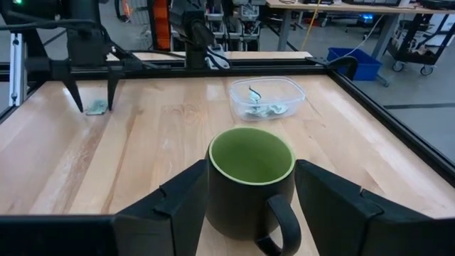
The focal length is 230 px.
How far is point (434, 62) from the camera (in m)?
3.294
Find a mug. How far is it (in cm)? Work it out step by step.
Pixel: (250, 157)
Edges: (252, 127), (253, 240)
Size in the image = √((253 − 252)² + (240 − 127)²) = 113 px
Actual size ≈ 11.8 cm
Distance = focal length × actual size ÷ size in the image = 230 × 11.8 ÷ 113 = 24.0 cm
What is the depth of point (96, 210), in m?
0.281
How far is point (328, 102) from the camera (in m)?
0.524
